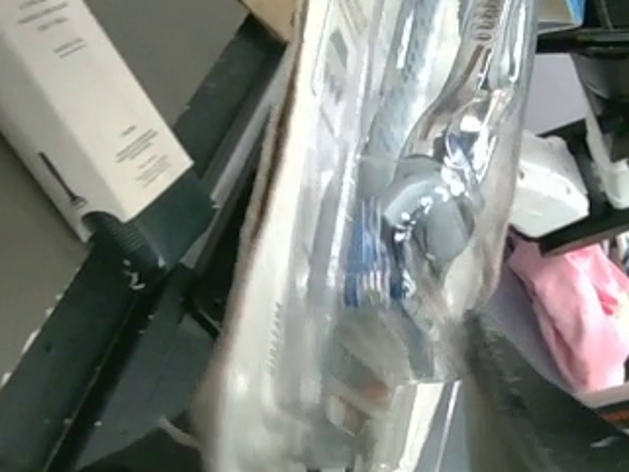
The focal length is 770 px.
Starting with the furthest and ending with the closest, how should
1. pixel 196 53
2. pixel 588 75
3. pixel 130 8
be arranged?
pixel 196 53 > pixel 130 8 > pixel 588 75

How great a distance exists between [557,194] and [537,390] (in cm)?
43.5

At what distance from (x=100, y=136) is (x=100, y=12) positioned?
11.5cm

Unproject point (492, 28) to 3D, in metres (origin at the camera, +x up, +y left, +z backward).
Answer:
(0.035, -0.030, -0.126)

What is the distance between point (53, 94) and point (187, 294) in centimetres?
12.0

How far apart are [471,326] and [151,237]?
0.234m

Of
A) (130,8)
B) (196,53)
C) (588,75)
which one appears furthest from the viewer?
(196,53)

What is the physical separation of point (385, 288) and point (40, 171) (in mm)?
259

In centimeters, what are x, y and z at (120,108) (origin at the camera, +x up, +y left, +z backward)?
(5.6, 8.5, -34.7)

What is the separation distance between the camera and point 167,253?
13.69 inches

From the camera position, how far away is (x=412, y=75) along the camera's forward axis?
4.62 inches

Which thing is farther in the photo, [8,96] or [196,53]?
[196,53]

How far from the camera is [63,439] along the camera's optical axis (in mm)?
321

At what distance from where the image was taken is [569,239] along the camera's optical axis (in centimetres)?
57.9

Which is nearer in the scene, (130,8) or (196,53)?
(130,8)

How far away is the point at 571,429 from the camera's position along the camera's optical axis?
85 millimetres

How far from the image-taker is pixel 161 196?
0.353 meters

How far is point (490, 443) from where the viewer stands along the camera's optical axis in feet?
0.332

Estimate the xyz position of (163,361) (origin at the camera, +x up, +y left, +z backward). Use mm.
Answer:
(-58, 69, -365)

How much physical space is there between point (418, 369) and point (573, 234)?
0.487 meters

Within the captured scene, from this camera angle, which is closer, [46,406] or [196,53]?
[46,406]

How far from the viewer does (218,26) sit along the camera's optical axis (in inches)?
19.86

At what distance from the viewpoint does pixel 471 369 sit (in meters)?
0.124
